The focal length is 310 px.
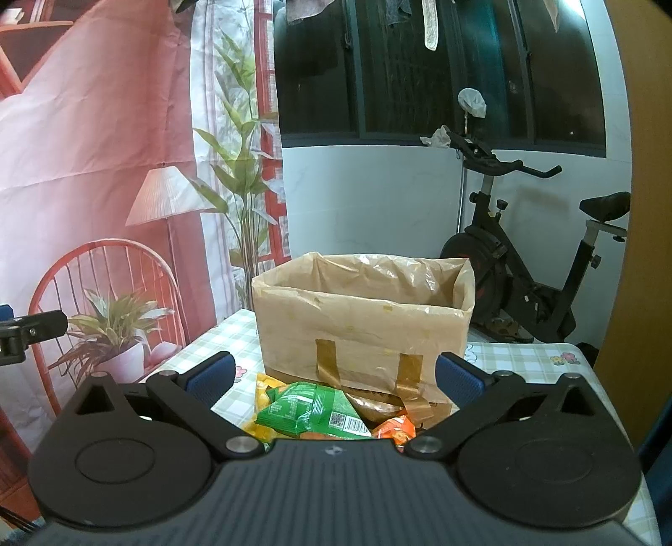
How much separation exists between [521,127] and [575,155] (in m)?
0.471

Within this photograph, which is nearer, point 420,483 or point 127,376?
point 420,483

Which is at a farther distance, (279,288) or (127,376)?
(127,376)

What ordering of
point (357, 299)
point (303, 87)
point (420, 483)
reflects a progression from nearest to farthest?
point (420, 483) < point (357, 299) < point (303, 87)

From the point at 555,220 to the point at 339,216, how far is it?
3.460 feet

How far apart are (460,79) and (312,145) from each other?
45.03 inches

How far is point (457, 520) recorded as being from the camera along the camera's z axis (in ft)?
0.114

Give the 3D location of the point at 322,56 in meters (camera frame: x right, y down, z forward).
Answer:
(-0.059, -1.172, 1.361)

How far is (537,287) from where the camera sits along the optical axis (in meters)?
1.074

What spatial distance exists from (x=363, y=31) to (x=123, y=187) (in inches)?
61.84

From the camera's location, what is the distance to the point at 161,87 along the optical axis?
549mm

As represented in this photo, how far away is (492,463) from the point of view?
0.046 meters

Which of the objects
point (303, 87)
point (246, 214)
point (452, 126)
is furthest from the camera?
point (452, 126)

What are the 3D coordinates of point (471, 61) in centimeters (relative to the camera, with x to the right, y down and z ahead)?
(88.7, -139.9, 152.4)

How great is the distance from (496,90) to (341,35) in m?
0.977

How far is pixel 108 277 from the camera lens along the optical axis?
1.713 ft

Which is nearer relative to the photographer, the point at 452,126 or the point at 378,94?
the point at 378,94

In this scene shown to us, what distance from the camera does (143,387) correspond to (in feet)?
0.251

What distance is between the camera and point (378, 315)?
0.345 m

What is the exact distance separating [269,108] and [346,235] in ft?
2.432

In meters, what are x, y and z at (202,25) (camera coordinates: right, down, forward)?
(-0.360, -0.689, 0.592)

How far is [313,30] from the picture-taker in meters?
1.287

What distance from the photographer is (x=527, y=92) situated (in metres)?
1.227
